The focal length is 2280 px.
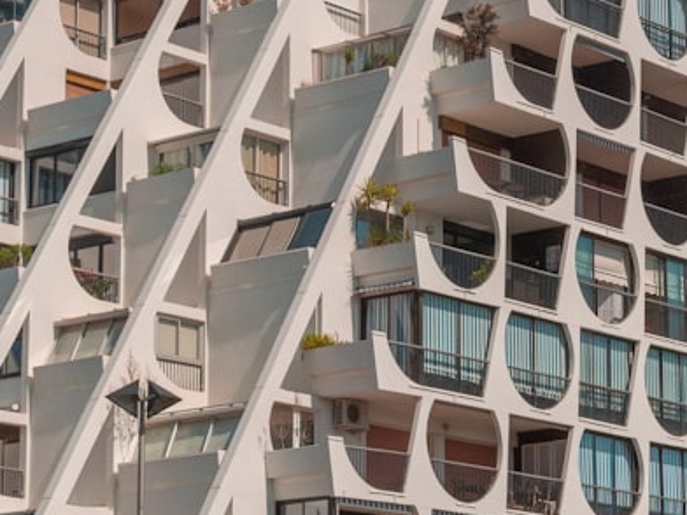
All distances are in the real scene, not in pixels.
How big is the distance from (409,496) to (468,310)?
551 centimetres

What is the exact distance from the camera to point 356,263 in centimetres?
5950

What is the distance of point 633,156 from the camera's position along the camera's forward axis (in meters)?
65.4

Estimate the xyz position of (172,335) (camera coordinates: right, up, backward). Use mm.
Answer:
(-4401, -2021, -59494)

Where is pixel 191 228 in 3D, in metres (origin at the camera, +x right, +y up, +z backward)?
(-3.95, 0.75, -60.25)

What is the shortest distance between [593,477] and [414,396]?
7.04m

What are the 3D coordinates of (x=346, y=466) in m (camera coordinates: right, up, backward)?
(0.06, -5.13, -55.87)

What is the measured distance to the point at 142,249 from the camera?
204 ft

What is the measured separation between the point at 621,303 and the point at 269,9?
506 inches

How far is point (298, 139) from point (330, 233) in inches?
196

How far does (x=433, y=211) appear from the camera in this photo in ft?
202

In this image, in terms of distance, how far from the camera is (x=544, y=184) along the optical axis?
63136mm

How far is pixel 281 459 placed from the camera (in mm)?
56521

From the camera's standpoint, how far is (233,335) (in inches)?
2353

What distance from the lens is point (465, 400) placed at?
58.9 meters

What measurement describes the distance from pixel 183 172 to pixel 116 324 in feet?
14.7

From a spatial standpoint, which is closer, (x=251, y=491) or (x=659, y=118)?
(x=251, y=491)

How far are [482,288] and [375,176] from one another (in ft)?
13.9

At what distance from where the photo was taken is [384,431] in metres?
59.5
